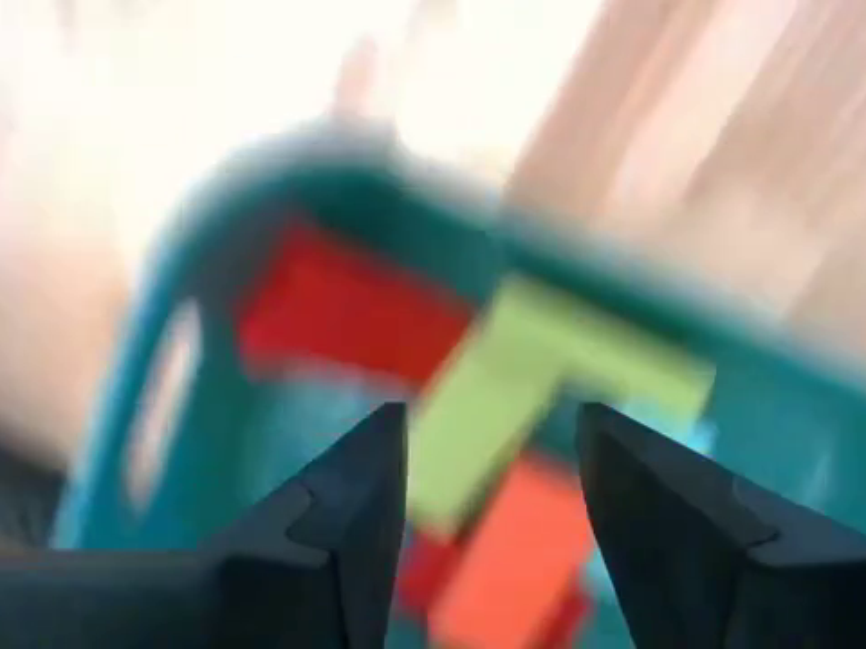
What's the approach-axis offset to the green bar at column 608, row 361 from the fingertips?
55 mm
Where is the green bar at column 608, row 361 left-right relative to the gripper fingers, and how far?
right: 39 mm
